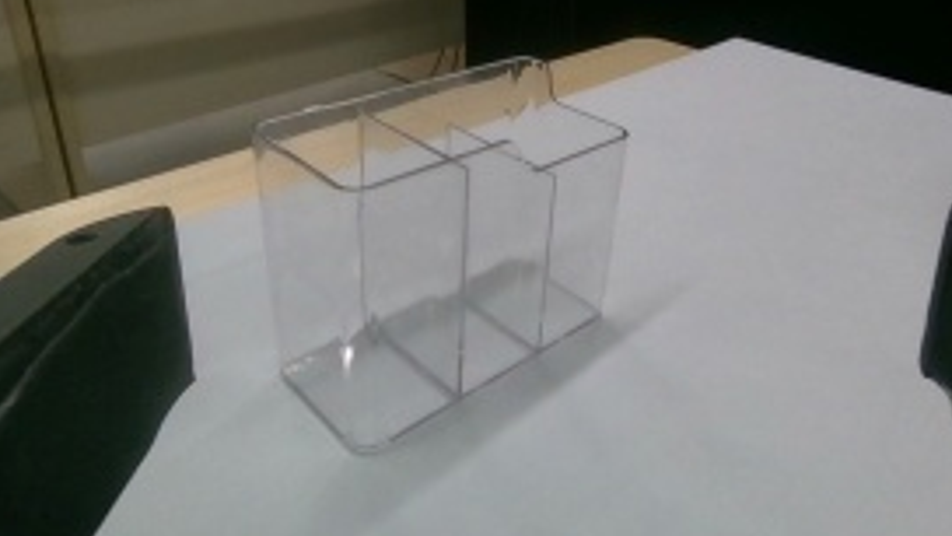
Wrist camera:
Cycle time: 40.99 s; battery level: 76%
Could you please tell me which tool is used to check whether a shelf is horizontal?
A spirit level
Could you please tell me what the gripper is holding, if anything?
Nothing
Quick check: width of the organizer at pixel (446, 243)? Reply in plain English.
My estimate is 13.1 cm.
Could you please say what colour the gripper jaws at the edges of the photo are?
Black or very dark green
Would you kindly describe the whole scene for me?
A clear plastic container with dividers stands on a sheet covering part of a table. It looks empty, and its rim is uneven in places. Dark gripper jaws show at the left and right edges of the photo.
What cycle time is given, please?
The cycle time given is 40.99 s.
